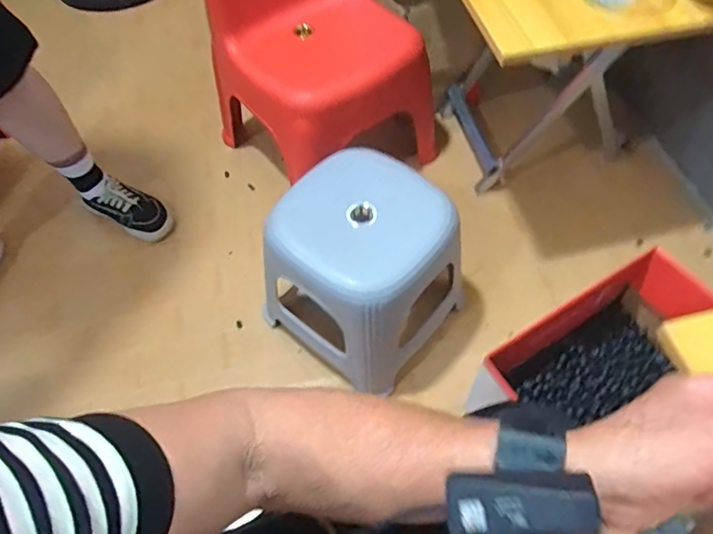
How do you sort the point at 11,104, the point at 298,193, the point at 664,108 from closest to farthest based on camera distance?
the point at 298,193, the point at 11,104, the point at 664,108

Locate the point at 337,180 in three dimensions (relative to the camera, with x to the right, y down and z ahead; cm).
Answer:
(-3.2, -14.4, 87.5)

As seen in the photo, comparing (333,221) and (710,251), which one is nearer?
(333,221)

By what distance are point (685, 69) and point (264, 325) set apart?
3.432 ft

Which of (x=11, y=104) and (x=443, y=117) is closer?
(x=11, y=104)

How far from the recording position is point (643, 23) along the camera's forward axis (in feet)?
2.512

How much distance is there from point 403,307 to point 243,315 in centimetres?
41.2

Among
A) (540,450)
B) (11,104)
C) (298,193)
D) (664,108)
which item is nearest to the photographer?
(540,450)

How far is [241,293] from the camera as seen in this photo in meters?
1.102

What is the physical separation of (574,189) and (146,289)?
990 mm

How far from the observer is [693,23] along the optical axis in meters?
0.742

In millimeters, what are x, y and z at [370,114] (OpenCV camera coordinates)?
(28, -306, 1049)

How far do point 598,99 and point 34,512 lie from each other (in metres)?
1.145

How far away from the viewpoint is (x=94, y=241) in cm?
115.4

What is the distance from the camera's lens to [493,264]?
1127 mm

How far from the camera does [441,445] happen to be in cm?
29.7

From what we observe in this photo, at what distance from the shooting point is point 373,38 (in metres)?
1.155

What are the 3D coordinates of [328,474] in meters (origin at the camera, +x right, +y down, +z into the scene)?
(-0.016, 0.119, 0.299)

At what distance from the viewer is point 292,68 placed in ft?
3.726

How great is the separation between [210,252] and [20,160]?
0.565 meters

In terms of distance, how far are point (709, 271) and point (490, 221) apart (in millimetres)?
471

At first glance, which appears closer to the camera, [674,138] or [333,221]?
[333,221]

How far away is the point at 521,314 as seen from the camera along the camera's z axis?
1.058 meters
